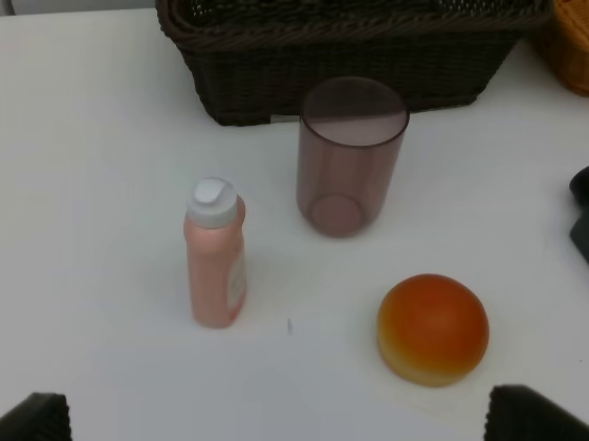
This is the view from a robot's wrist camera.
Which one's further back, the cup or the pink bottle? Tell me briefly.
The cup, I'd say.
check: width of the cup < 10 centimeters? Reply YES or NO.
YES.
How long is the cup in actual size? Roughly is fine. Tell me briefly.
I'd put the cup at 11 centimeters.
